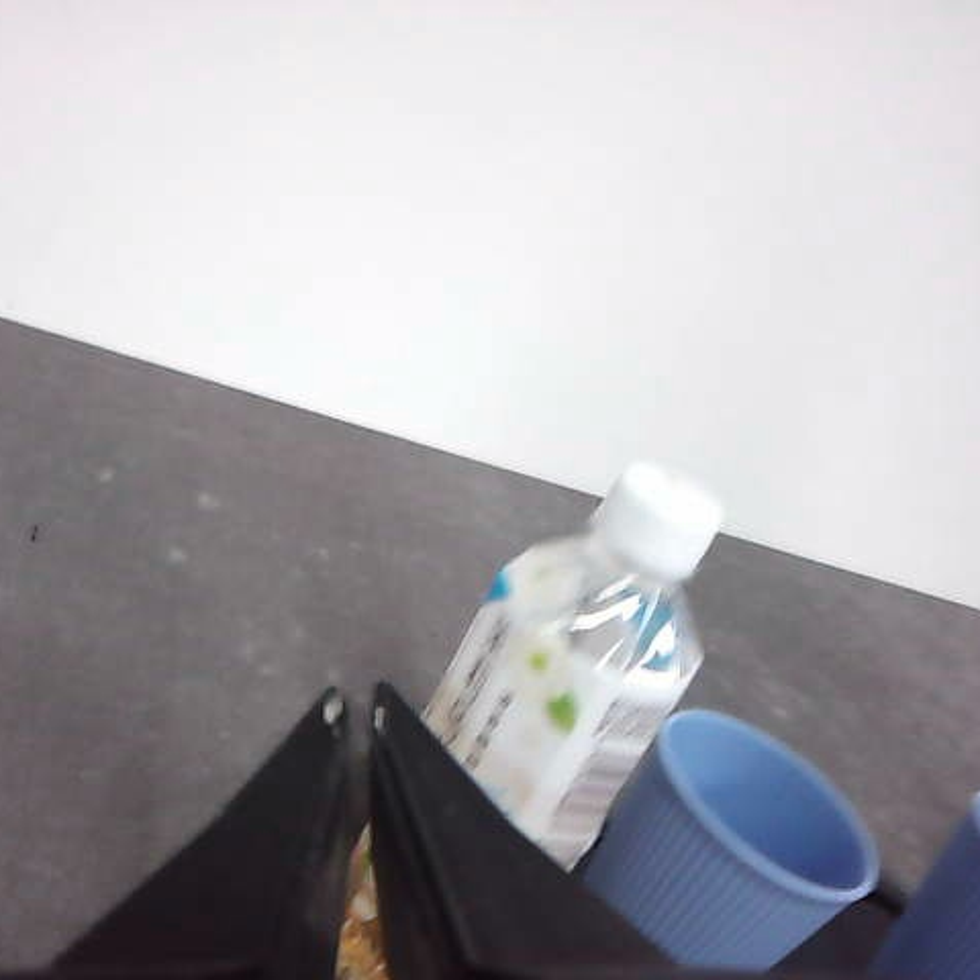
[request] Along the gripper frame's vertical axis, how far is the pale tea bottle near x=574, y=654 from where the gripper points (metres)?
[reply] Down 0.060 m.
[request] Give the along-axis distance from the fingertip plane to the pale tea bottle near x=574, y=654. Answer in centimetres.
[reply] 11.8 cm.
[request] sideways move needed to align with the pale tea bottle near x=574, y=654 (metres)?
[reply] Right 0.058 m.
